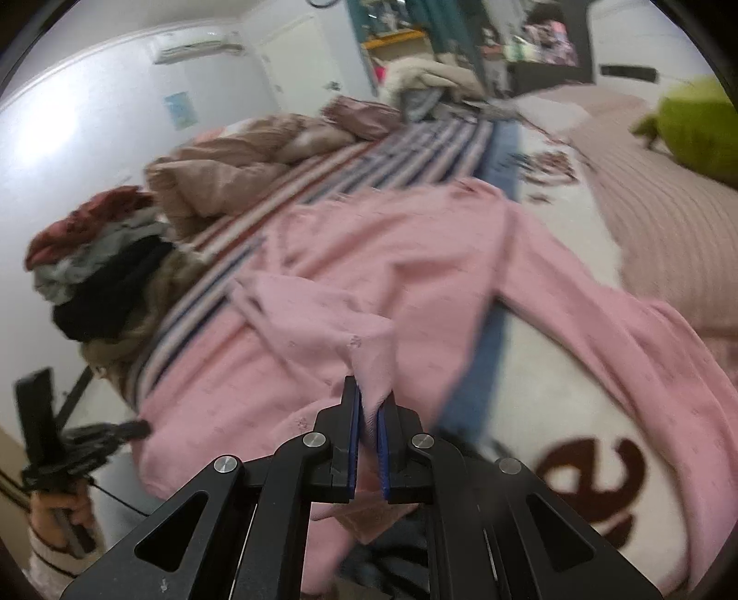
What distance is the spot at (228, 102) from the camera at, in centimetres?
The depth is 219.8 cm.

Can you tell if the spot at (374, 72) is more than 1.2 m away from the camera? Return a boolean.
True

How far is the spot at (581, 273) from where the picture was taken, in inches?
It's 6.8 in away.

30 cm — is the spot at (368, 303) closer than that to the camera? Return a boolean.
True

